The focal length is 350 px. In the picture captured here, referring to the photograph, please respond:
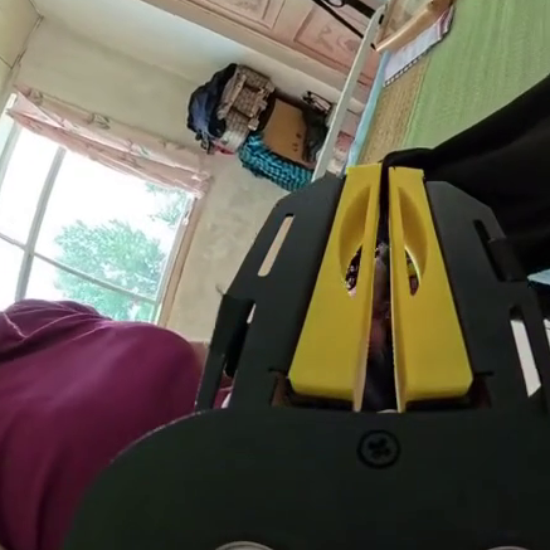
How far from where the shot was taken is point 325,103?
7.239ft

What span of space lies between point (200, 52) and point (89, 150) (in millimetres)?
1276

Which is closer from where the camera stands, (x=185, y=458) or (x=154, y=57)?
(x=185, y=458)

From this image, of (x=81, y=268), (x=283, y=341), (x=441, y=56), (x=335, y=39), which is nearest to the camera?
(x=283, y=341)

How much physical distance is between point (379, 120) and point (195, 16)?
1.549 metres

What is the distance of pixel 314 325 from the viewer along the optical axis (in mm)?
76

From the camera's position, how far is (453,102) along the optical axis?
0.579m

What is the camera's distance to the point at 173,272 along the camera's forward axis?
3.208 m

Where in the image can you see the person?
(11, 381)

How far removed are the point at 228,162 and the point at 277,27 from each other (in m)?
1.423

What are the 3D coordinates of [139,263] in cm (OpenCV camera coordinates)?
(-124.4, -5.5, 323.1)

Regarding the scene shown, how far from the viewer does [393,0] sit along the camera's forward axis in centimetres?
90.6

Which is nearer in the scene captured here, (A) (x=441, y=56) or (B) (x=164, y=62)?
(A) (x=441, y=56)

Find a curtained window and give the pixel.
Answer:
[87,218]

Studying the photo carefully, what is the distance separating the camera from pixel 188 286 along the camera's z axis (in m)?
3.245

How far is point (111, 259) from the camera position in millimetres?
3183

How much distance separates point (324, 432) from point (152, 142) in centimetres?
313.4

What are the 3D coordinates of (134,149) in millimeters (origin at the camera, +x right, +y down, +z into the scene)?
(-1231, -965, 2810)

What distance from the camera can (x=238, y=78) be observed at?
6.732 ft
